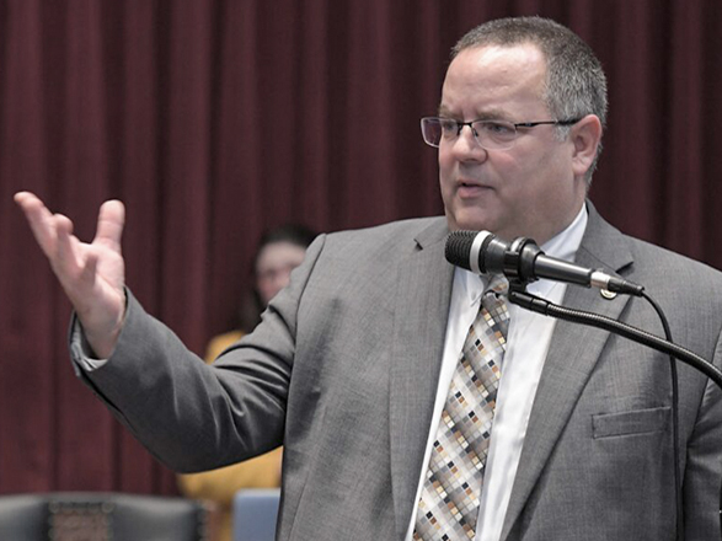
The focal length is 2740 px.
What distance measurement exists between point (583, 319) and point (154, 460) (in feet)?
19.1

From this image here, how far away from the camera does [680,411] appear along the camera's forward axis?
4.13 metres

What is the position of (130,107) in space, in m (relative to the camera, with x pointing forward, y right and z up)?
(9.17, -0.77, 0.55)

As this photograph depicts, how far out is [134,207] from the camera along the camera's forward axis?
30.1 ft

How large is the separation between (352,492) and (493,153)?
0.58 m

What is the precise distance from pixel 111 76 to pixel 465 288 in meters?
4.84

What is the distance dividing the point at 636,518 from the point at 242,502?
2306 millimetres

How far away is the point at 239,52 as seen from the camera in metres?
9.30

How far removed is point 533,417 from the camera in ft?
13.5

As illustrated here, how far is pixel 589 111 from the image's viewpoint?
457cm

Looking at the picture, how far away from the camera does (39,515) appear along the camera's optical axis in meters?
8.56

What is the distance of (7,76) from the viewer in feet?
29.5

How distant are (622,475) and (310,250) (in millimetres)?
835

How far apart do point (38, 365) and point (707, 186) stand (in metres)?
2.61

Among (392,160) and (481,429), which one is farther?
(392,160)

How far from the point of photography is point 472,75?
4.31 meters

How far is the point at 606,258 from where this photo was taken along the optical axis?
4481 millimetres

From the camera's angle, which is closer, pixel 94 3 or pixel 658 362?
pixel 658 362

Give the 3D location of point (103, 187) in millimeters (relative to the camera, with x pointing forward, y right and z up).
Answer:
(9079, -852, 275)

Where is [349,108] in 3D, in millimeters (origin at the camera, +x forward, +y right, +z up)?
(9516, -38, 562)

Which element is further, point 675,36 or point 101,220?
point 675,36
